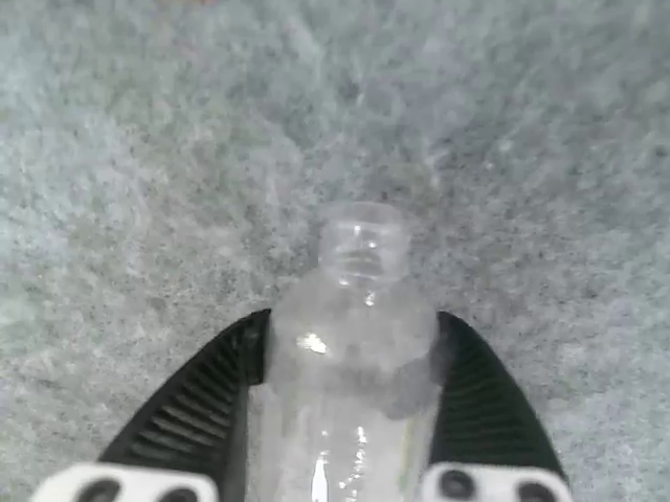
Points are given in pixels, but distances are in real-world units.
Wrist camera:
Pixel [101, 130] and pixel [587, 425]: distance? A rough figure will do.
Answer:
17 cm
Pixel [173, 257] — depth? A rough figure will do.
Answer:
13 cm
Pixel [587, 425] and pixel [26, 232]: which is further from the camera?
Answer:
pixel [587, 425]
